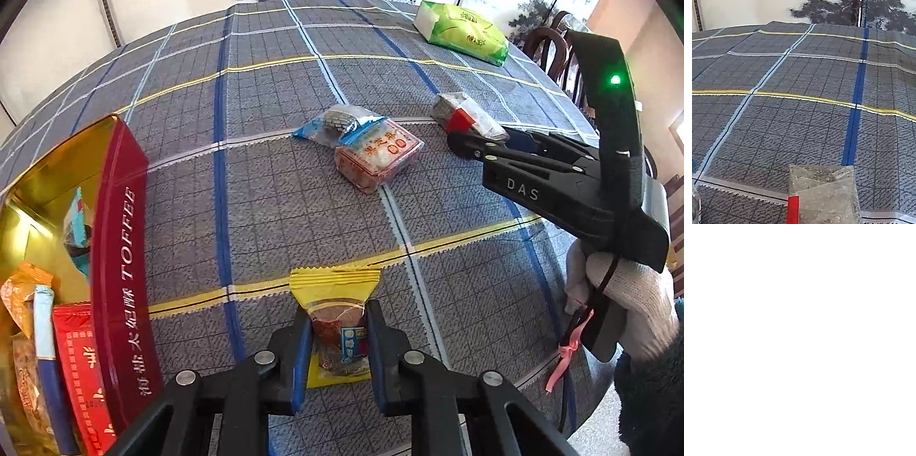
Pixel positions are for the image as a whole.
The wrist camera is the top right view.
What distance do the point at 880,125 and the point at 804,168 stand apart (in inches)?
3.80

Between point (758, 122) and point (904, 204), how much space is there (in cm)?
13.4

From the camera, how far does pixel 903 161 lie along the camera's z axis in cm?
15.8

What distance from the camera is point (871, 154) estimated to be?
0.165 meters

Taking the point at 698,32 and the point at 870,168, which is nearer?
the point at 870,168

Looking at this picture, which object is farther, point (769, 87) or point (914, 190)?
point (769, 87)

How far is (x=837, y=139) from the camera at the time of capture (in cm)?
17.9

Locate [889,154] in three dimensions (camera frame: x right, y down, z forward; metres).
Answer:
(0.063, 0.030, 0.164)

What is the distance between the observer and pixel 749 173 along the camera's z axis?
0.514 feet

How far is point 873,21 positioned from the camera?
1.836 feet

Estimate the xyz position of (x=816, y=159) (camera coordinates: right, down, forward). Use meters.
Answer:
(0.009, 0.033, 0.163)

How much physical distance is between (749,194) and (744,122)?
7.7cm

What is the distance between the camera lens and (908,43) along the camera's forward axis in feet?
1.246

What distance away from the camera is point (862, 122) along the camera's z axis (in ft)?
0.638

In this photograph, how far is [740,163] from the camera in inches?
6.45

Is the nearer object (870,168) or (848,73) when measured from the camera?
(870,168)

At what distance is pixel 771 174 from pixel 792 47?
0.243m
